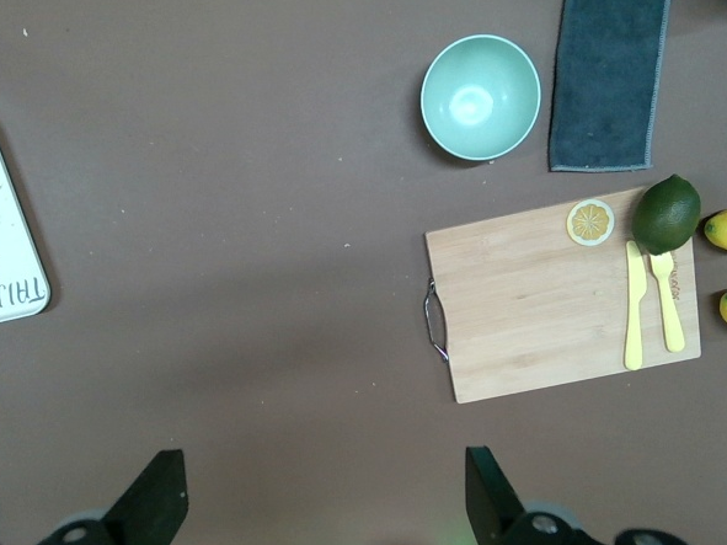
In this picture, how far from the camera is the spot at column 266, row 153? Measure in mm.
593 mm
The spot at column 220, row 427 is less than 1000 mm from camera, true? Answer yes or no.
yes
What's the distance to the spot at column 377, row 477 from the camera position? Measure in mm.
668 mm
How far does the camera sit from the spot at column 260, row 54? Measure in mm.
573 mm
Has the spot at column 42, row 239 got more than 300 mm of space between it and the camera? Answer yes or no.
yes
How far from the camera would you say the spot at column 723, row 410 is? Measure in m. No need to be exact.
0.65 m
